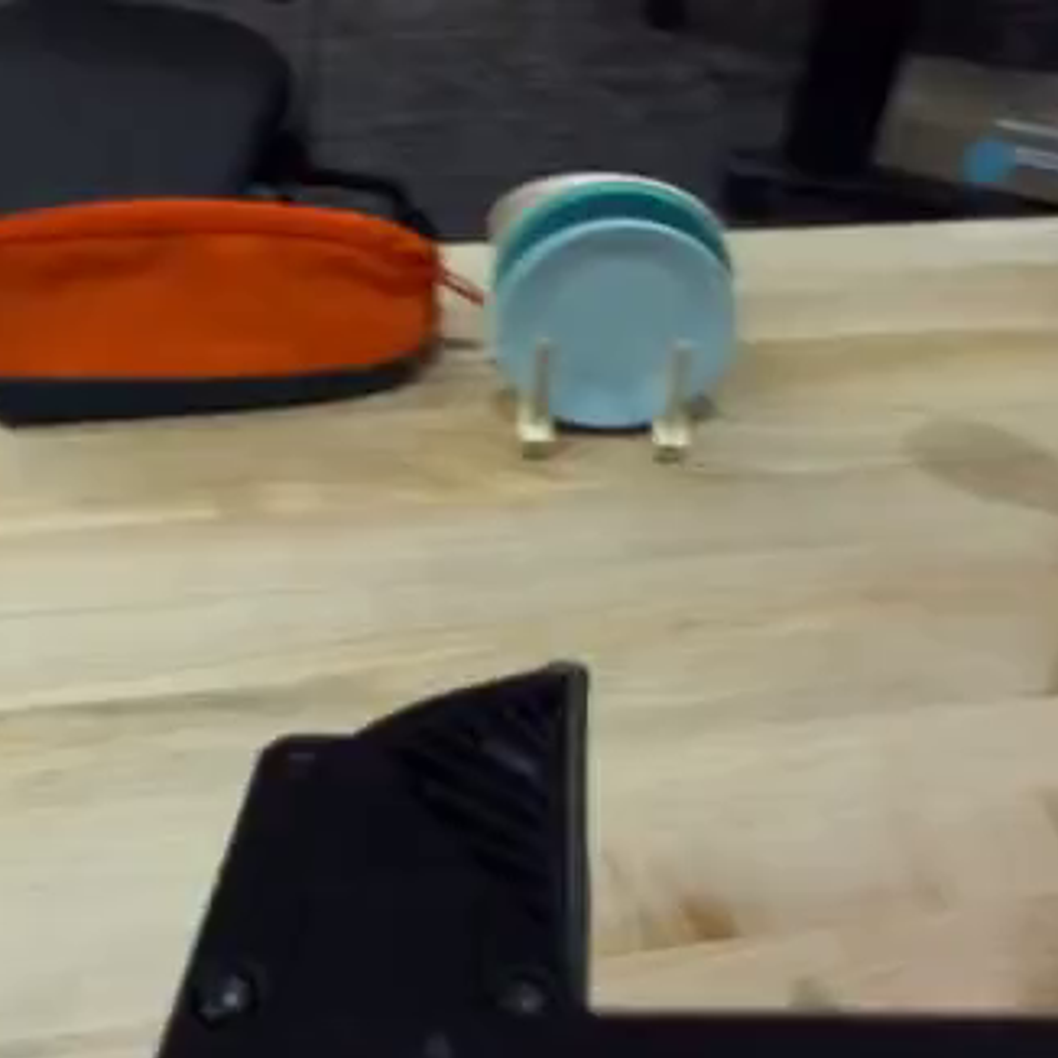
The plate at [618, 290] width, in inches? 4.4
